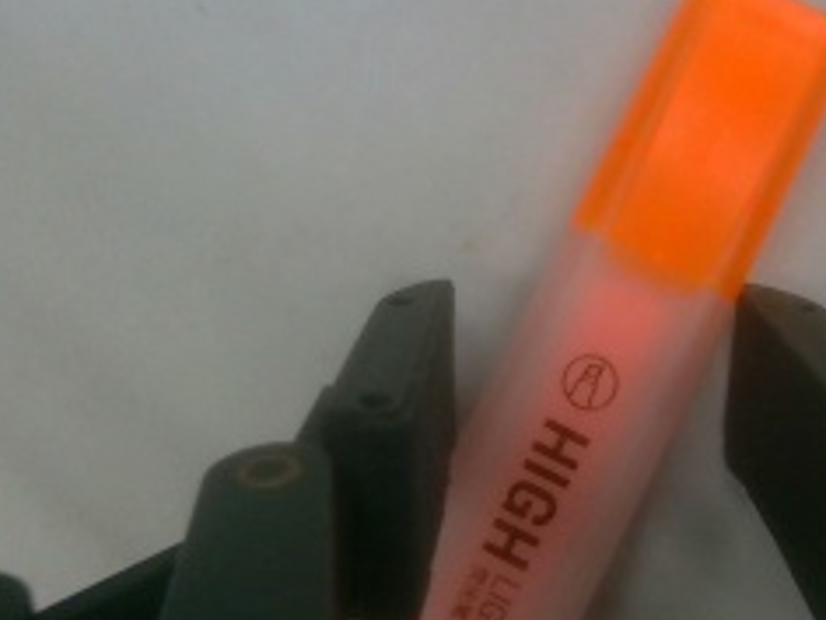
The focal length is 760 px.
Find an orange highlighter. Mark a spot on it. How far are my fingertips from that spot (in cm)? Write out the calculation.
Where the fingertips would meet: at (584, 332), depth ≈ 11.2 cm
Orange highlighter: at (589, 394), depth ≈ 9.9 cm
Forward = object depth - fingertip depth = 9.9 - 11.2 = -1.3 cm
Right of the fingertips ≈ 0.0 cm
Down from the fingertips ≈ 0.7 cm
Straight-line distance = √(forward² + right² + down²) = √((-1.3)² + 0.0² + 0.7²) = 1.5 cm
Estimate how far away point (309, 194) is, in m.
0.11
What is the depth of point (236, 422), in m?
0.11
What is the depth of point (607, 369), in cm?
9.8
